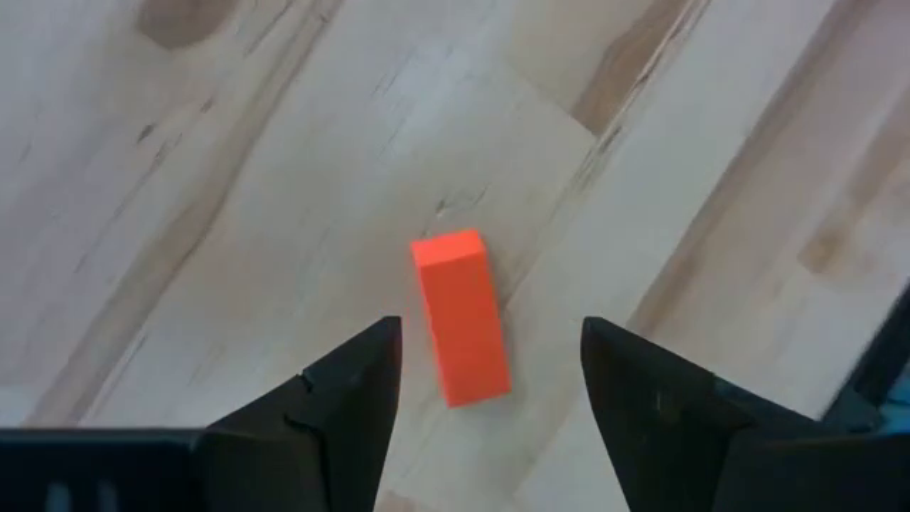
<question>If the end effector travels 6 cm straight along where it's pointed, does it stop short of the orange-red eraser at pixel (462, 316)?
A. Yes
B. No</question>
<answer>B. No</answer>
